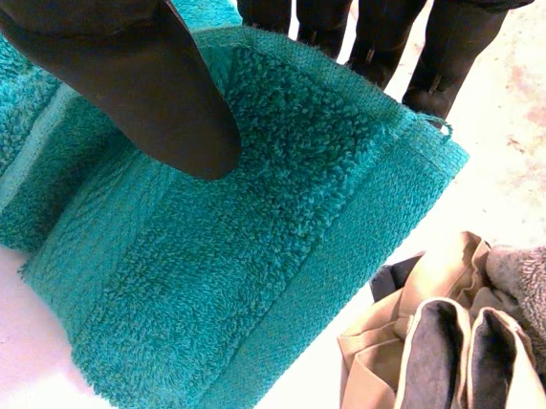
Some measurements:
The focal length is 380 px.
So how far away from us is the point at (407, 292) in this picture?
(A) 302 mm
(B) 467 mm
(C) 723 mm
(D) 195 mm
(A) 302 mm
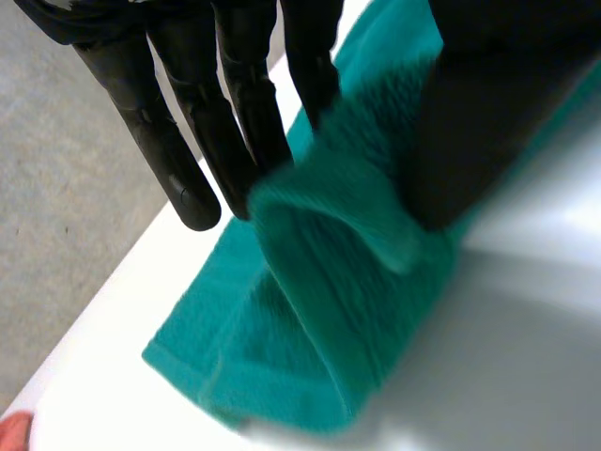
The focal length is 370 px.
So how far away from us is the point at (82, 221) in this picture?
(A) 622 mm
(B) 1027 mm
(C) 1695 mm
(A) 622 mm
